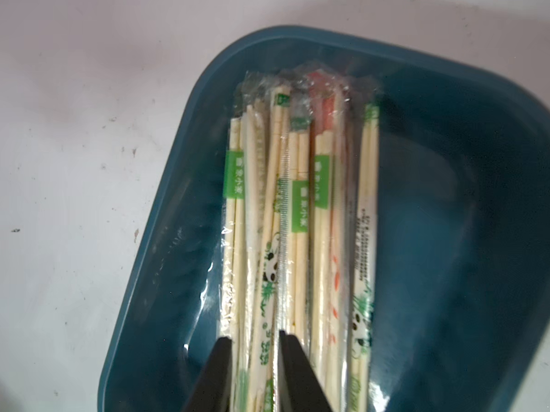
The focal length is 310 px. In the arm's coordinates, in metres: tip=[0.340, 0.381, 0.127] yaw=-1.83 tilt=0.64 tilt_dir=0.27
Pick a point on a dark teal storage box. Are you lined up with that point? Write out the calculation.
Dark teal storage box: pixel (482, 180)
Where the gripper would land if it went straight down: (262, 353)
Offset right in the picture ≈ 0.087 m
Offset up in the picture ≈ 0.055 m
Picture right, in the arm's axes = (cos(yaw), sin(yaw)) = (cos(-1.83), sin(-1.83)) = (-0.256, -0.967)
Picture up, in the arm's axes = (-sin(yaw), cos(yaw)) = (0.967, -0.256)
Move = offset right × picture right + offset up × picture up = 0.087 × (-0.256, -0.967) + 0.055 × (0.967, -0.256) = (0.031, -0.098) m
New position = tip + move = (0.340, 0.381) + (0.031, -0.098) = (0.371, 0.283) m
Length of the move = √(0.031² + (-0.098)²) = 0.103 m
Lined up (within 0.02 m)? 0.103 ≥ 0.02, so no
